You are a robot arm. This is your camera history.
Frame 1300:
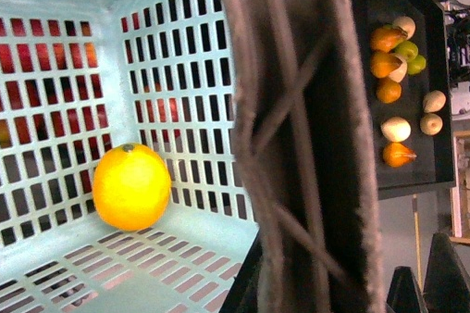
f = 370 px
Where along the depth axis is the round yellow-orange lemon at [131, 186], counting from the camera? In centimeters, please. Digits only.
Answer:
29.7
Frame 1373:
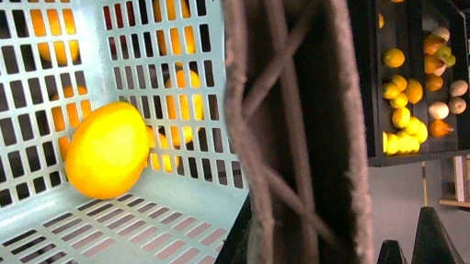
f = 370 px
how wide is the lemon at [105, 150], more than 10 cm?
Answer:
No
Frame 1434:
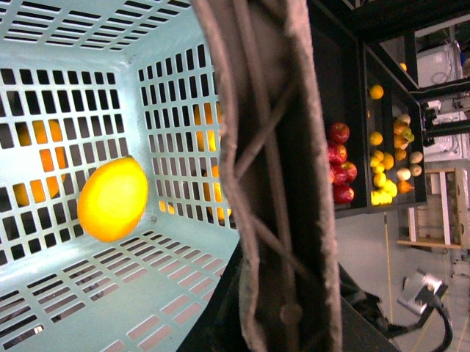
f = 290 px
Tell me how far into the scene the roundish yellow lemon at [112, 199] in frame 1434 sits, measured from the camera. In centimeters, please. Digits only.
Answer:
27.8
